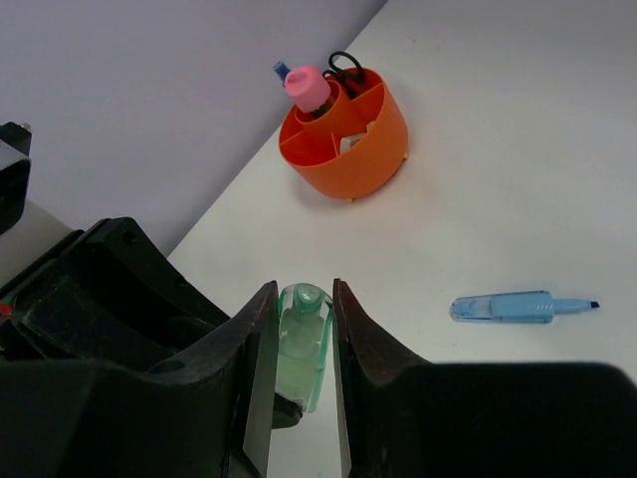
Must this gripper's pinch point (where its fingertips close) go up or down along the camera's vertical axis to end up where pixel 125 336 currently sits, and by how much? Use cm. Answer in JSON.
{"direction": "down", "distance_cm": 2.0}

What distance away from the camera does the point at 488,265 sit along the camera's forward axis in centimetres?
37.6

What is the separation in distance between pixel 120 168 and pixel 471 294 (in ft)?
1.762

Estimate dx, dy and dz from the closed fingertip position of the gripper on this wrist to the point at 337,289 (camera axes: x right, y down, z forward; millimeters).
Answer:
(11, -3, -13)

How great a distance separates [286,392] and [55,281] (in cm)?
10.5

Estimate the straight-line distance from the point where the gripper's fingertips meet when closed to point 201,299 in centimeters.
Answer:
7.2

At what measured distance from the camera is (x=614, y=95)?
0.378 metres

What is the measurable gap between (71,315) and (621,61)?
508 millimetres

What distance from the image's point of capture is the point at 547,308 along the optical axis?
322 mm

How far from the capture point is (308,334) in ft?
0.504

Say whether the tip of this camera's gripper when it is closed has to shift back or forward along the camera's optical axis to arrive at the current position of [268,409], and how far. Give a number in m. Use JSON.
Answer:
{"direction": "back", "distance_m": 0.036}

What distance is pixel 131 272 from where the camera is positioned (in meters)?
0.176

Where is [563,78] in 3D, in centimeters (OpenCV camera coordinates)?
(26.1, -17.6, 41.7)

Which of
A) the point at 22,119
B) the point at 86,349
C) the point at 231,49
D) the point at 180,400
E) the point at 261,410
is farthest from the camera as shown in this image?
the point at 231,49

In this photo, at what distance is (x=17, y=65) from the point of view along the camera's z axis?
48.1cm

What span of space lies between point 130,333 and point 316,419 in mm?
292

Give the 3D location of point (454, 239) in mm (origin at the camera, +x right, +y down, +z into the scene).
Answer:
(139, -3, 407)

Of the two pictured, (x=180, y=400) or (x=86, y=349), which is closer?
(x=180, y=400)

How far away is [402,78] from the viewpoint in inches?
21.94

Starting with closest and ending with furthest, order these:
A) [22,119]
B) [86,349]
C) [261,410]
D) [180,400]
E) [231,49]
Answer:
1. [180,400]
2. [261,410]
3. [86,349]
4. [22,119]
5. [231,49]

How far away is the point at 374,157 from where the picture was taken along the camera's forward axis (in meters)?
0.438

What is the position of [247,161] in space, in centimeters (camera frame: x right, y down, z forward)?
(-13.4, -14.7, 71.9)

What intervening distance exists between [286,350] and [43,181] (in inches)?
22.53

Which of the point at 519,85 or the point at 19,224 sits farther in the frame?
the point at 519,85

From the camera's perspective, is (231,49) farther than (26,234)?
Yes

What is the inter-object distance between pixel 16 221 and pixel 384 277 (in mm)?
339

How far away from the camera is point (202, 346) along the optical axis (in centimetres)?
8.9
